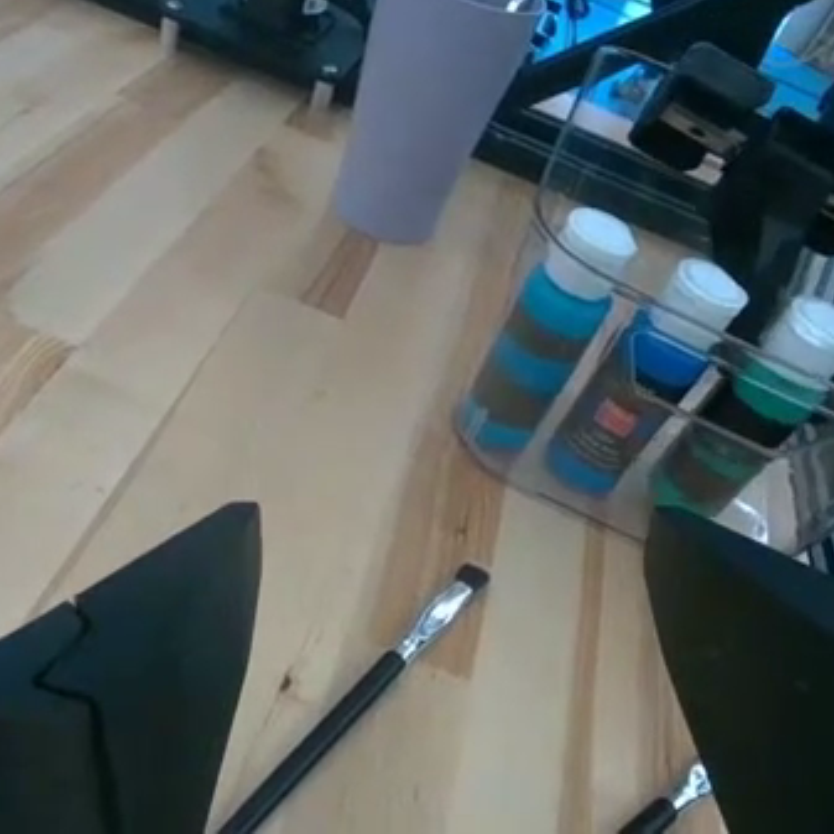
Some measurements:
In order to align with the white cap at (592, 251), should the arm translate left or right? right
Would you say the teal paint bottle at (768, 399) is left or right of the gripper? right
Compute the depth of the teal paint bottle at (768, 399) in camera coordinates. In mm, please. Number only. 276
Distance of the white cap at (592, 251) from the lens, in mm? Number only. 275
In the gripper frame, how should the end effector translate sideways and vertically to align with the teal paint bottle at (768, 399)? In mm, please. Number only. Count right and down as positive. 123, 40
